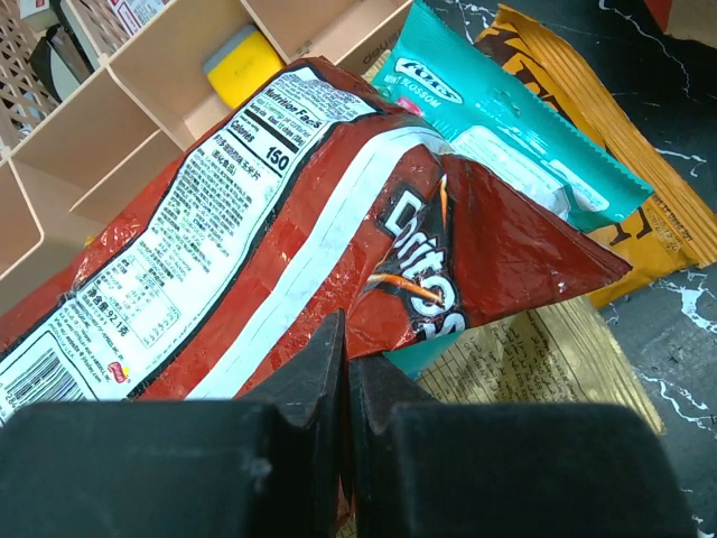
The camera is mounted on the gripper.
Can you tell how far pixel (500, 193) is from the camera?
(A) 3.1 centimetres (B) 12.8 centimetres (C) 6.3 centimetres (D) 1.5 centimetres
B

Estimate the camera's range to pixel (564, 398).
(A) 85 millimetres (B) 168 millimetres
B

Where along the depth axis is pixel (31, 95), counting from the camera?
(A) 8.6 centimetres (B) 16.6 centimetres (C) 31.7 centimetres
C

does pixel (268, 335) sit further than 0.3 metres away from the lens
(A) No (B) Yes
A

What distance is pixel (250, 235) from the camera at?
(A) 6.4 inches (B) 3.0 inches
A

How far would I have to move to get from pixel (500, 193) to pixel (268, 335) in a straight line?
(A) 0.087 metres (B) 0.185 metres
A

